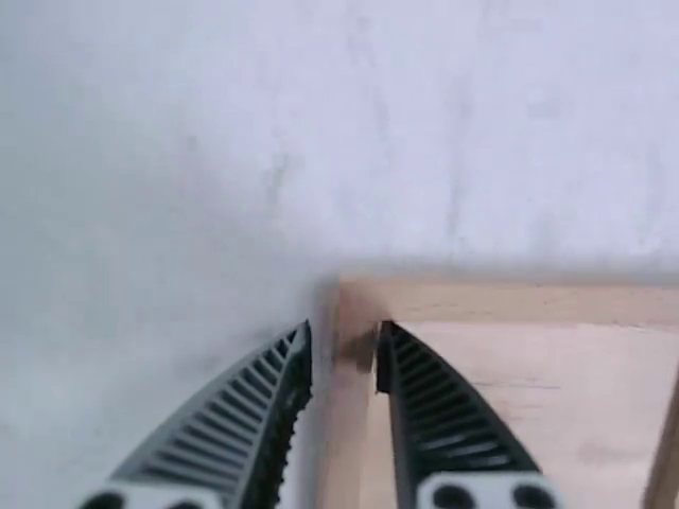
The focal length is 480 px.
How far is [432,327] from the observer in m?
0.127

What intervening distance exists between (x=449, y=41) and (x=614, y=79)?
0.151 feet

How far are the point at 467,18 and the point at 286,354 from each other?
0.090m

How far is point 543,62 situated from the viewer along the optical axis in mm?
120

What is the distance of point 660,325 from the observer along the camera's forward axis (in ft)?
0.450

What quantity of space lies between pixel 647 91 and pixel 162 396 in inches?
5.87

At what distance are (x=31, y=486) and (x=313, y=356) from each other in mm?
79

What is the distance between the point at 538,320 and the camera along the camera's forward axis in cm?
13.2

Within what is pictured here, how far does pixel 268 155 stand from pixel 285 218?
0.62 inches

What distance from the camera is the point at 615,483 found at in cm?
14.8

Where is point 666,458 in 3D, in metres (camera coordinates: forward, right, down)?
(0.147, 0.101, 0.063)

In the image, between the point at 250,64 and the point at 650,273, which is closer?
the point at 250,64

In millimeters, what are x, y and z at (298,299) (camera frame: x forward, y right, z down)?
(122, -10, 12)

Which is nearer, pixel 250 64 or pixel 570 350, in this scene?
pixel 250 64

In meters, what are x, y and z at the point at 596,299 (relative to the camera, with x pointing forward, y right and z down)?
(0.134, 0.071, 0.013)

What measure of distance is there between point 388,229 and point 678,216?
0.085 metres

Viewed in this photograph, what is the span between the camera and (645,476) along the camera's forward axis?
0.149m

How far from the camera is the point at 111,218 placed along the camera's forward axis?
0.112 metres

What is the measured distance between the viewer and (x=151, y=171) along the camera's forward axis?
0.364 ft

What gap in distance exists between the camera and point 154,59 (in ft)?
0.349

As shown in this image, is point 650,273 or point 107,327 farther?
point 650,273
